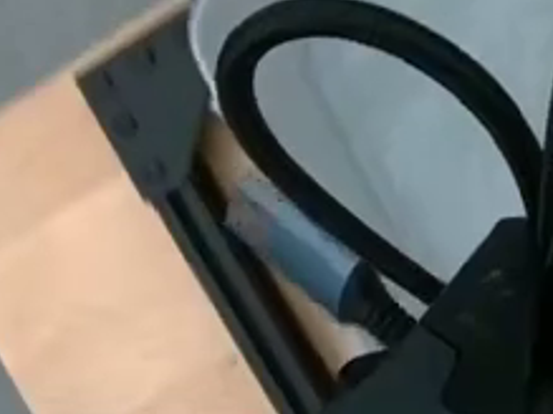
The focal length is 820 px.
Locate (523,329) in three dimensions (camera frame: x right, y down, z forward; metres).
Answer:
(0.022, 0.011, 0.070)

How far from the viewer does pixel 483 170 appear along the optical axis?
1.054 ft

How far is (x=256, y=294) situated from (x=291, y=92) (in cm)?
8.6

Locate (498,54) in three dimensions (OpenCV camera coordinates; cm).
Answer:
(8.8, -6.1, 31.6)

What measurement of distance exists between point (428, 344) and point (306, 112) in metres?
0.28

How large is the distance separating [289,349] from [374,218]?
6.6 cm

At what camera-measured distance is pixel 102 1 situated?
127.4 cm

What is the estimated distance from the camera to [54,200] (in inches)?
16.04

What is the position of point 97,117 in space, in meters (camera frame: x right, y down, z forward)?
(-0.071, -0.038, 0.364)

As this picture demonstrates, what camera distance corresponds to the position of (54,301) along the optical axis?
1.368 ft

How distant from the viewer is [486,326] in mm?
72

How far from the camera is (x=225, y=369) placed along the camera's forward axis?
0.39 metres

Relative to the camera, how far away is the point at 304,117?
34.3 centimetres

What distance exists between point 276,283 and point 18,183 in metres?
0.13

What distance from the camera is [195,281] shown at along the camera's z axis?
1.269 feet

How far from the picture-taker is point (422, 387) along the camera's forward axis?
63 mm

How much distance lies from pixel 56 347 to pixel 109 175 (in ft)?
0.28

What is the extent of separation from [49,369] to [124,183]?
0.322ft
